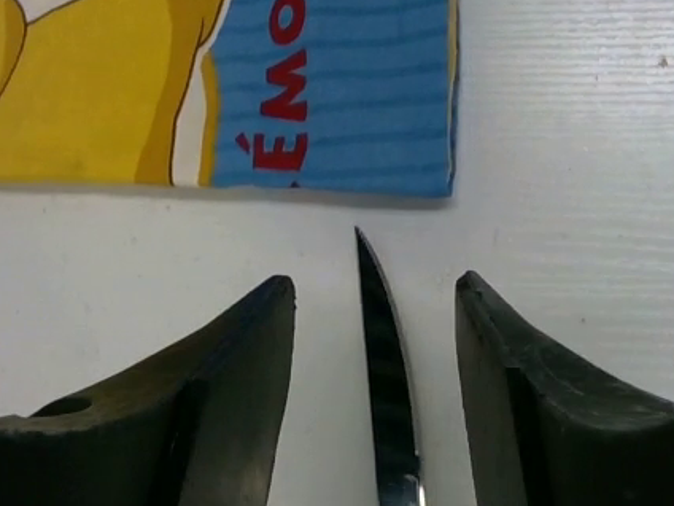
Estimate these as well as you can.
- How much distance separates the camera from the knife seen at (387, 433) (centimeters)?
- It's about 22.8 centimeters away.
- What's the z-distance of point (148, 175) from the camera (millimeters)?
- 248 millimeters, roughly.
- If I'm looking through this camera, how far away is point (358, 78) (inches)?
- It's 8.4 inches away.
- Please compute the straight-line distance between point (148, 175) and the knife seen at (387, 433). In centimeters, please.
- That's roughly 13.2 centimeters.
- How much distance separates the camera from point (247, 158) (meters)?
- The depth is 0.228 meters.
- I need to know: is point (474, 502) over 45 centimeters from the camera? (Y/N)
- N
